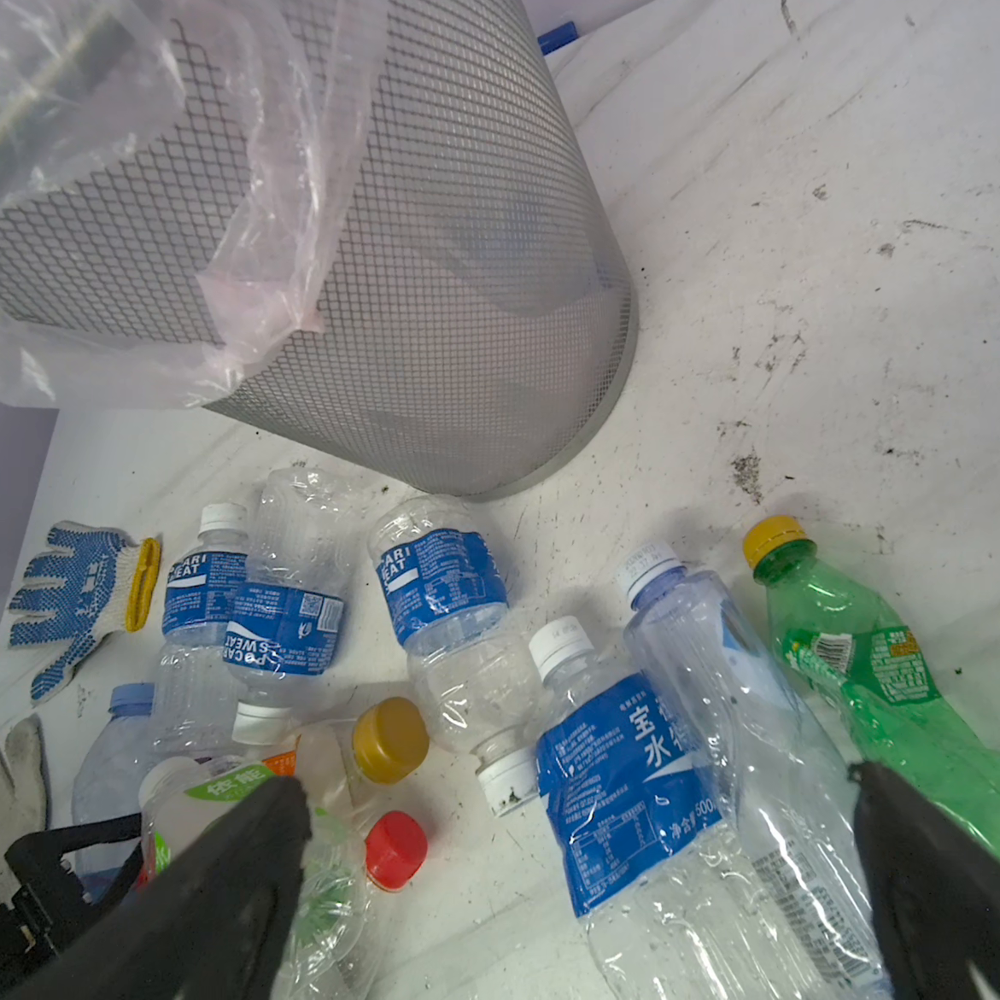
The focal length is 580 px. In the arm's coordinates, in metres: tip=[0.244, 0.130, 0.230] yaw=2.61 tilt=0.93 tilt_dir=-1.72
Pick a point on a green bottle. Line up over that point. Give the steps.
Green bottle: pixel (840, 634)
Where the gripper would land: (748, 745)
Gap right in the picture ≈ 0.041 m
Gap up in the picture ≈ 0.039 m
Picture right, in the arm's axes = (cos(yaw), sin(yaw)) = (cos(2.61), sin(2.61)) = (-0.862, 0.507)
Picture up, in the arm's axes = (-sin(yaw), cos(yaw)) = (-0.507, -0.862)
Move = gap right * picture right + gap up * picture up = 0.041 * (-0.862, 0.507) + 0.039 * (-0.507, -0.862) = (-0.055, -0.013) m
Goal = tip + move = (0.244, 0.130) + (-0.055, -0.013) = (0.189, 0.117) m
Length of the move = sqrt((-0.055)^2 + (-0.013)^2) = 0.057 m
Lined up before the move (within 0.02 m)? 0.057 >= 0.02, so no
